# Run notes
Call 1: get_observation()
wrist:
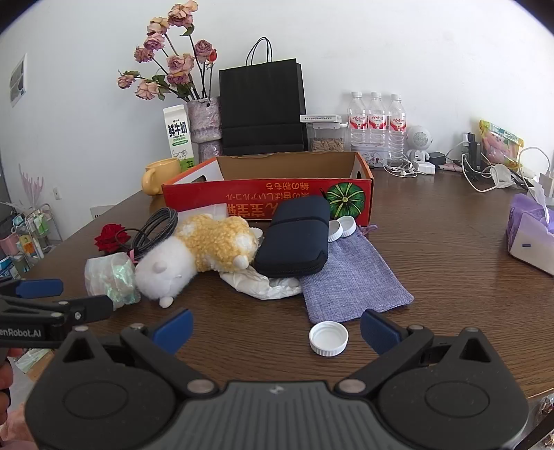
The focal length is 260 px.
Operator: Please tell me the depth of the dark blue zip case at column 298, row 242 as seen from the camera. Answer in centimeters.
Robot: Around 25.3 centimetres.
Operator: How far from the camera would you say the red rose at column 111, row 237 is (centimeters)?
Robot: It's roughly 34.5 centimetres from the lens.
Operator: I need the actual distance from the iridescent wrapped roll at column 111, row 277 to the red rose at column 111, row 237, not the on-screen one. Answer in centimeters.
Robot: Looks like 17.1 centimetres.
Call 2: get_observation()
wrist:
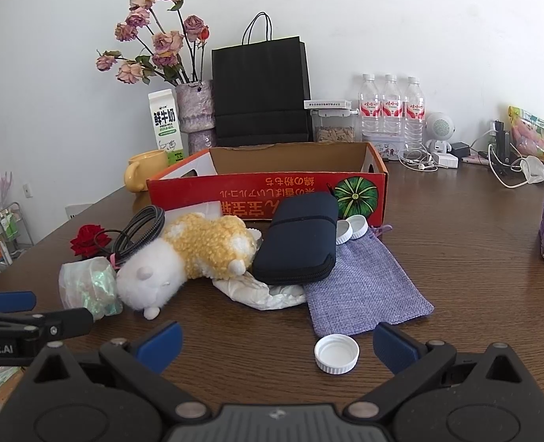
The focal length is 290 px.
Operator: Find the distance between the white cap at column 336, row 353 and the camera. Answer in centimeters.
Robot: I'd say 18.1 centimetres.
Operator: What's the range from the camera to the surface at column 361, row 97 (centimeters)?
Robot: I'd estimate 74.9 centimetres.
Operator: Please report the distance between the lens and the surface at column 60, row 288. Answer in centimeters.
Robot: It's 21.6 centimetres away.
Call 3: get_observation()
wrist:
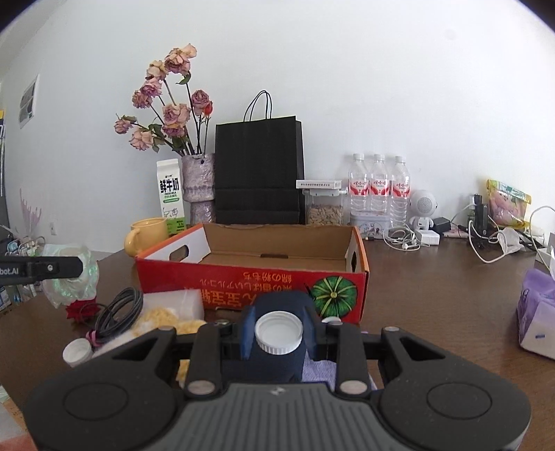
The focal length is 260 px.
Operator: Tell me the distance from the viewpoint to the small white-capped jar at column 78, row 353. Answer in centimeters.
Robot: 16.5 centimetres from the camera.
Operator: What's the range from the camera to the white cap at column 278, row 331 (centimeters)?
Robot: 11.7 centimetres.
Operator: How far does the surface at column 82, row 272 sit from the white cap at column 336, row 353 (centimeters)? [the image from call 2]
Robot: 22.0 centimetres or so.
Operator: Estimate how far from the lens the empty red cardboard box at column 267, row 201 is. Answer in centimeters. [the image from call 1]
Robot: It's roughly 36.4 centimetres from the lens.
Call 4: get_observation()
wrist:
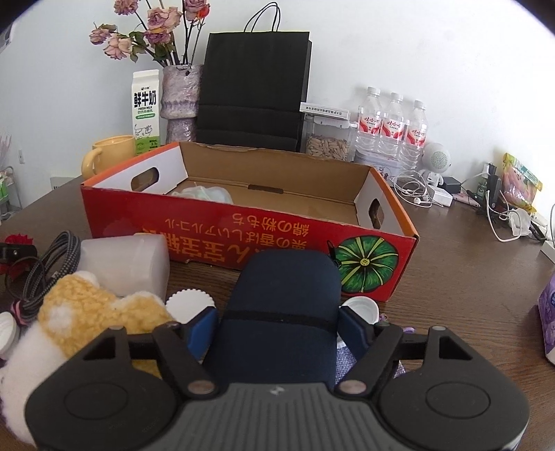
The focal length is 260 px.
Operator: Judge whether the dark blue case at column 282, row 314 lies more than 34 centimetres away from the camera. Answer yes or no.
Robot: no
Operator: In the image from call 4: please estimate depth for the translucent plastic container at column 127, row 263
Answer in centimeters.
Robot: Approximately 16.8 centimetres.
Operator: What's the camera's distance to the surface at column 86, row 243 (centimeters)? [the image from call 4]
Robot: 17.8 centimetres or so.
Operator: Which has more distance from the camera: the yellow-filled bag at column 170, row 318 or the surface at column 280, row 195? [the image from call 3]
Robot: That's the surface at column 280, row 195.
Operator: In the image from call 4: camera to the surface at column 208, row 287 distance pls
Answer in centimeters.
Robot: That's 21.6 centimetres.
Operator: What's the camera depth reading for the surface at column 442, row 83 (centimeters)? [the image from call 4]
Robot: Roughly 47.4 centimetres from the viewpoint.
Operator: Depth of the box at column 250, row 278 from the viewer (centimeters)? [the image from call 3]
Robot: Looks like 30.6 centimetres.
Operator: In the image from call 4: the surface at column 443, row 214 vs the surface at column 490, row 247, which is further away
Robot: I think the surface at column 443, row 214.
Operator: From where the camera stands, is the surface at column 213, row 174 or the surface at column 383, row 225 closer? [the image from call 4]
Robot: That would be the surface at column 383, row 225.
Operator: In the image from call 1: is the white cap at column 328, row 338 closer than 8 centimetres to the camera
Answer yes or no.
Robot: no
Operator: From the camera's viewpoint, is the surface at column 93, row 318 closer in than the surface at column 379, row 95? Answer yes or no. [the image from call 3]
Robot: yes
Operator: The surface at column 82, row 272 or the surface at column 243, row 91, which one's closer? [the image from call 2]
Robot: The closer one is the surface at column 82, row 272.
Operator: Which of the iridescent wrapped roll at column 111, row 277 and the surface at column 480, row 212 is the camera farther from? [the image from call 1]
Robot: My answer is the surface at column 480, row 212.
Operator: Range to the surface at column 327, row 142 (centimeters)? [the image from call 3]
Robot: The surface at column 327, row 142 sits about 75.9 centimetres away.
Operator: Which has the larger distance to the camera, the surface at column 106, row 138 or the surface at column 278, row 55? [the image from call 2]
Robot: The surface at column 106, row 138 sits farther back.
